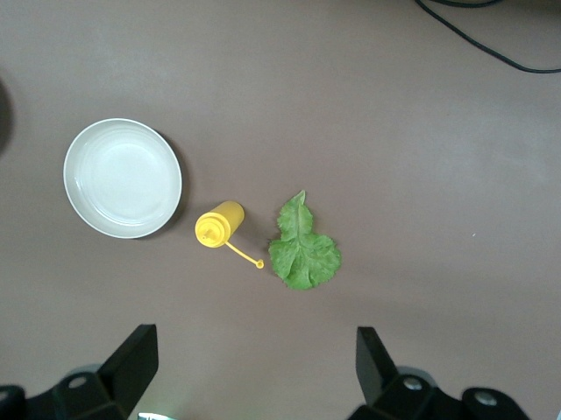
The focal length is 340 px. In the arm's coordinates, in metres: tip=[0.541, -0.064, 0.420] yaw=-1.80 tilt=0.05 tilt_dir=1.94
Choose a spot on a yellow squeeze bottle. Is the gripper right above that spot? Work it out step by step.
Yellow squeeze bottle: at (215, 227)
Going straight down, the gripper lands at: (283, 212)
Error right in the image ≈ -0.084 m
Error up in the image ≈ 0.002 m
Image right, in the arm's axes = (cos(yaw), sin(yaw)) = (cos(-1.80), sin(-1.80)) = (-0.227, -0.974)
Image up, in the arm's axes = (-sin(yaw), cos(yaw)) = (0.974, -0.227)
Move = error right · image right + error up · image up = -0.084 · (-0.227, -0.974) + 0.002 · (0.974, -0.227) = (0.021, 0.081) m
Goal = tip + move = (0.541, -0.064) + (0.021, 0.081) = (0.562, 0.017) m
Length of the move = √(0.021² + 0.081²) = 0.084 m
Lined up (within 0.02 m)? 0.084 ≥ 0.02, so no
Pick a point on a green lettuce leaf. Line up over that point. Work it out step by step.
Green lettuce leaf: at (304, 255)
Going straight down, the gripper lands at: (283, 212)
Error right in the image ≈ 0.036 m
Error up in the image ≈ -0.075 m
Image right, in the arm's axes = (cos(yaw), sin(yaw)) = (cos(-1.80), sin(-1.80)) = (-0.227, -0.974)
Image up, in the arm's axes = (-sin(yaw), cos(yaw)) = (0.974, -0.227)
Move = error right · image right + error up · image up = 0.036 · (-0.227, -0.974) + (-0.075) · (0.974, -0.227) = (-0.081, -0.018) m
Goal = tip + move = (0.541, -0.064) + (-0.081, -0.018) = (0.460, -0.082) m
Length of the move = √((-0.081)² + (-0.018)²) = 0.083 m
Lined up before the move (within 0.02 m)? 0.083 ≥ 0.02, so no
